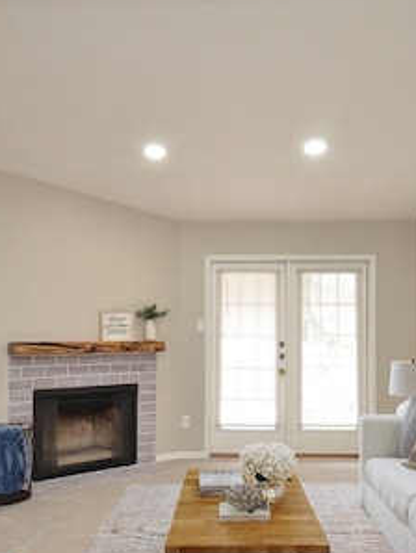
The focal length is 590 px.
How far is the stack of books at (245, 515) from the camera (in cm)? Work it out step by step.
Opposite edges: (217, 511), (270, 511)
Real size ≈ 24.3 cm
Size in the image = 270 - 217 = 53 px
Depth = focal length × real size / size in the image = 590 × 24.3 / 53 = 270.5 cm
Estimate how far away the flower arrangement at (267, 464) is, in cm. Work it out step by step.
Opposite edges: (239, 462), (297, 462)
Real size ≈ 28.6 cm
Size in the image = 297 - 239 = 58 px
Depth = focal length × real size / size in the image = 590 × 28.6 / 58 = 290.9 cm
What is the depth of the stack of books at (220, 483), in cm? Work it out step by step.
Opposite edges: (197, 483), (243, 483)
Real size ≈ 24.9 cm
Size in the image = 243 - 197 = 46 px
Depth = focal length × real size / size in the image = 590 × 24.9 / 46 = 319.4 cm
